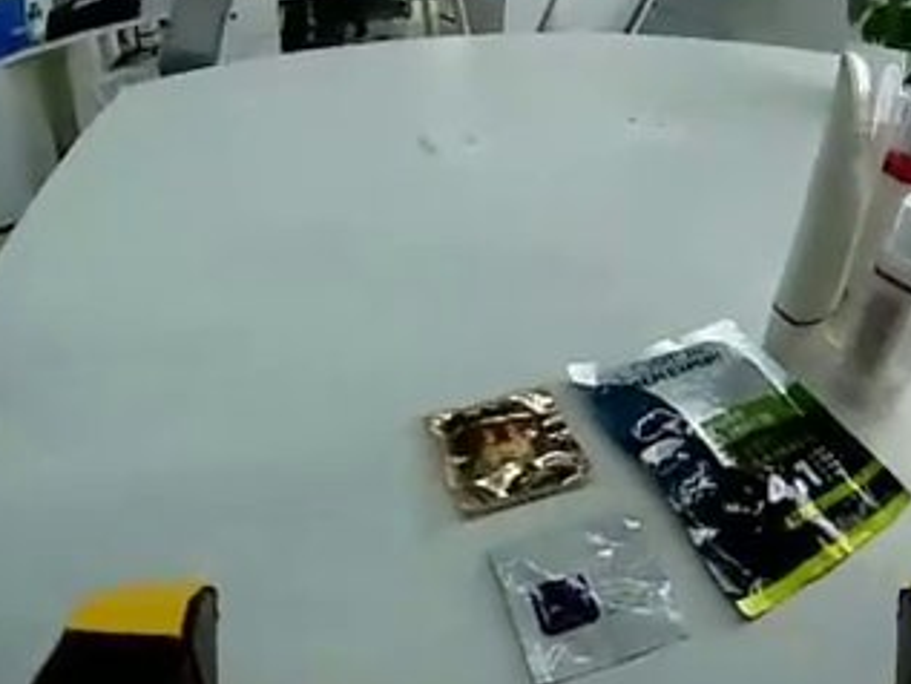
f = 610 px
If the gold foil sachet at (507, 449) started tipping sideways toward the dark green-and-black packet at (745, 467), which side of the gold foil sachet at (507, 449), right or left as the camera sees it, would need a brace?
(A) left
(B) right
B

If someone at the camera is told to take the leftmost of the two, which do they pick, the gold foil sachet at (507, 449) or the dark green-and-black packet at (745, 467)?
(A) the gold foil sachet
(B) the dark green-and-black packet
A

